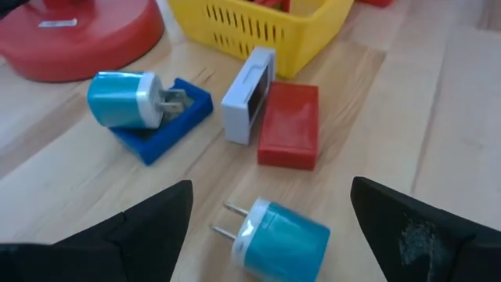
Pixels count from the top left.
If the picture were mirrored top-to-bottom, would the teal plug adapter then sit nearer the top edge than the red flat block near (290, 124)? yes
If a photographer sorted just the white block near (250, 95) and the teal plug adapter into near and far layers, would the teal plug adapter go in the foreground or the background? the foreground
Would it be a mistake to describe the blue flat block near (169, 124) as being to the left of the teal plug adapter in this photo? no
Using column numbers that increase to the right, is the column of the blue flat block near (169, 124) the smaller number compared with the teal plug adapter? yes
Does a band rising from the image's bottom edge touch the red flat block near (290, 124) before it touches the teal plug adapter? no
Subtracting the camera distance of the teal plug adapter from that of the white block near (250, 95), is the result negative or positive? positive
